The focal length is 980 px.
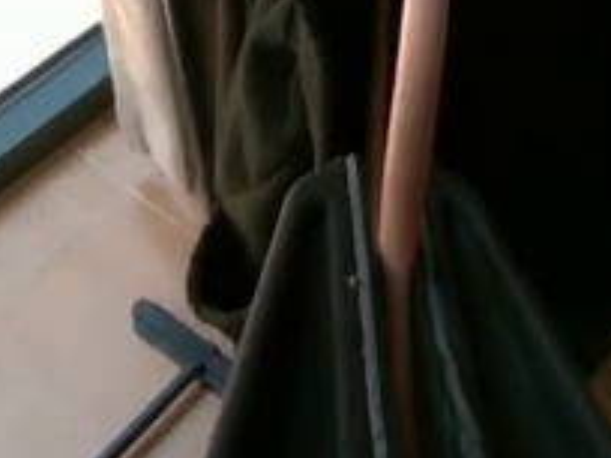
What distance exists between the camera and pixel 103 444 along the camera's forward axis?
1149mm

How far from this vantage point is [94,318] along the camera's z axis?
125.2 centimetres

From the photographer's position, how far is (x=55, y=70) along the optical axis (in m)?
1.450

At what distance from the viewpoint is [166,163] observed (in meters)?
1.332

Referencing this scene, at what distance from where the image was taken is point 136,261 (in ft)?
4.269
